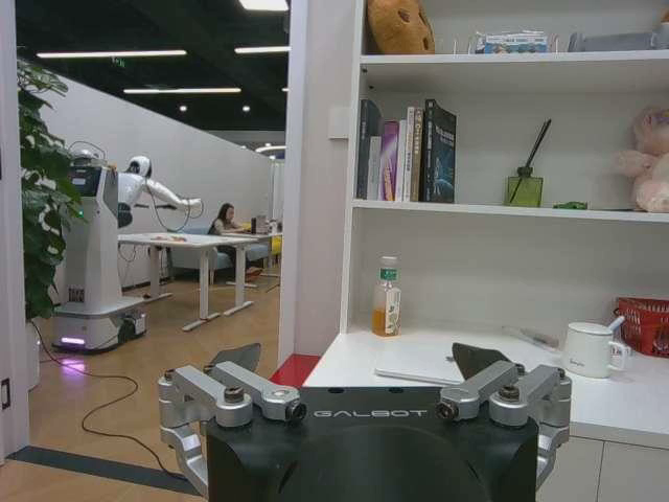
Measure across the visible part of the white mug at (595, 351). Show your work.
True size ≈ 10.4 cm
Endpoints: (590, 376), (601, 326)
Apparent size = √((601 − 590)² + (376 − 326)²) = 51 px
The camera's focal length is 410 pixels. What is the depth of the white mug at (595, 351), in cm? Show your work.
Distance = focal length × true size ÷ apparent size = 410 × 10.4 ÷ 51 = 83.6 cm
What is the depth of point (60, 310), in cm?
275.6
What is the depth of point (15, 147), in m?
1.62
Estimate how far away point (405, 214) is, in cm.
123.2
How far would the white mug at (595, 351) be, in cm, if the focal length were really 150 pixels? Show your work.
Distance = focal length × true size ÷ apparent size = 150 × 10.4 ÷ 51 = 30.6 cm
